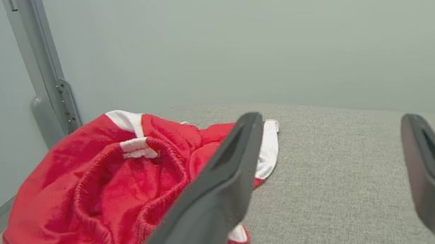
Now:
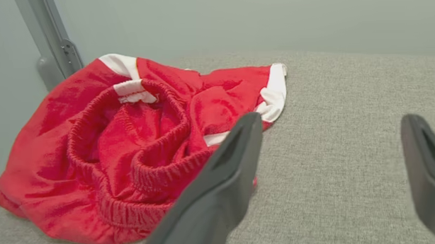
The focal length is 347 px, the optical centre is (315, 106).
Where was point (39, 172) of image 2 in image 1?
[46, 225]
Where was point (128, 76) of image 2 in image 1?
[133, 132]
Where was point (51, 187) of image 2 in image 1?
[57, 239]
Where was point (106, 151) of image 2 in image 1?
[109, 205]
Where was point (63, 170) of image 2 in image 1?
[67, 222]
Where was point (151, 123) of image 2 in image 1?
[152, 178]
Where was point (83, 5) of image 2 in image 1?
[83, 47]
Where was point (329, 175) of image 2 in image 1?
[316, 233]
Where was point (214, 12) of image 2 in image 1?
[210, 60]
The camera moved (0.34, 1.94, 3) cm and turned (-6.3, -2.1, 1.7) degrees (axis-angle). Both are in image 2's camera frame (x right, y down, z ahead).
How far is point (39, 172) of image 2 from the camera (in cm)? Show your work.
Match in image 1: (46, 225)
Lens distortion: too large to triangulate
Depth ≈ 23.1 cm
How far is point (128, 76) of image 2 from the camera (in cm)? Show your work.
Match in image 1: (133, 132)
Lens distortion: small
With the camera's turn undone = (133, 132) rotated by (6.3, 2.1, -1.7) degrees = (150, 99)
Parallax in y = 99 - 76 = 23 px
Pixels from centre = 99 - 106 = -7 px
Depth = (focal length * move down - pixels from centre * move ahead) / parallax = (347 * 1.94 - (-7) * 3) / 23 = (673.18 - (-21)) / 23 = 694.18 / 23 = 30.2 cm
